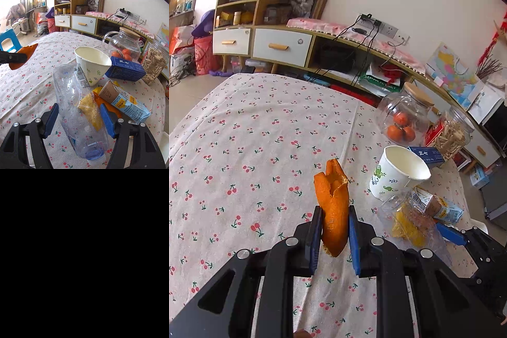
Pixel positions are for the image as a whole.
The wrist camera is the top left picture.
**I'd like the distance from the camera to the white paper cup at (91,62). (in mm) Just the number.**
149

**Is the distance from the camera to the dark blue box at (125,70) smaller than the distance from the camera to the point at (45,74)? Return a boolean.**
True

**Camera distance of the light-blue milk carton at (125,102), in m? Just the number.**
0.136

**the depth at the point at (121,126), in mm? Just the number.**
63

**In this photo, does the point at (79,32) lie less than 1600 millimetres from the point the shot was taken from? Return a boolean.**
True

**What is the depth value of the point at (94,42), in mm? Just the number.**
367

